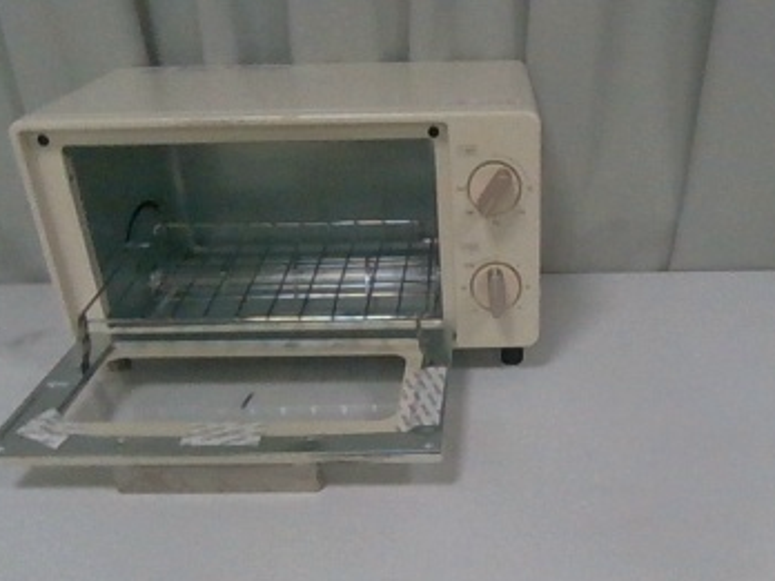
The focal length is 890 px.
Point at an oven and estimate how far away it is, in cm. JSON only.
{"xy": [277, 243], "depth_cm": 79.0}
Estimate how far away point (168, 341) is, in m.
0.652
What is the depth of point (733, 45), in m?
0.714
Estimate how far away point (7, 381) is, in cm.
69.0
